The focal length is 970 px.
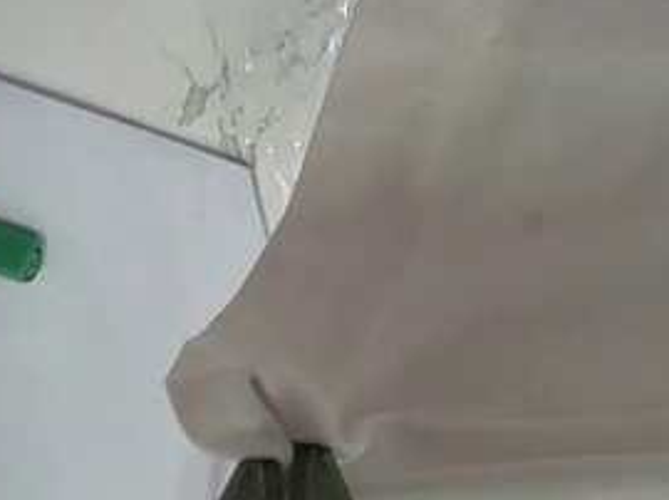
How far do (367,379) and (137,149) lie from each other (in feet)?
0.291

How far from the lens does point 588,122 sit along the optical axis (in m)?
0.167

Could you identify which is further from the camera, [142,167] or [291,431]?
[142,167]

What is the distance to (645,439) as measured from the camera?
0.546 feet

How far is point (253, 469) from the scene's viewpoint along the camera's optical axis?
0.128 metres

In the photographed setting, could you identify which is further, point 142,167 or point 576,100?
point 142,167

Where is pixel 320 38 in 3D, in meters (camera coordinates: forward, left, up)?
(0.203, 0.003, 0.043)

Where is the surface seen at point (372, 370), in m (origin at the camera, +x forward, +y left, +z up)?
(0.170, -0.007, -0.021)

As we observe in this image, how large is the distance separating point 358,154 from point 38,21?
0.280 ft

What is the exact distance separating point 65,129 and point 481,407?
11.9cm

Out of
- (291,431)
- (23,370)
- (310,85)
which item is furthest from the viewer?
(23,370)

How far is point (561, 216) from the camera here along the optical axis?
6.77 inches

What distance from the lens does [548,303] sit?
0.172m

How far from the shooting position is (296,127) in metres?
0.215

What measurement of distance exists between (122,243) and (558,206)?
11.5 centimetres

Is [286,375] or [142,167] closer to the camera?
[286,375]

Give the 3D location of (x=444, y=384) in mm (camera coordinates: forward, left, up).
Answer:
(170, -19, -24)

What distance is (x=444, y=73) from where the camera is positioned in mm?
174

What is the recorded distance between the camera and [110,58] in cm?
21.7

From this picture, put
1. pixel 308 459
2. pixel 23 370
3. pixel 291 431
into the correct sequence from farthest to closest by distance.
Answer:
pixel 23 370 > pixel 291 431 > pixel 308 459

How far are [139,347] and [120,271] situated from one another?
2.4 centimetres

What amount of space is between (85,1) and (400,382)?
0.108 metres

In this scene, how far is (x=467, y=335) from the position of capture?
0.173 metres
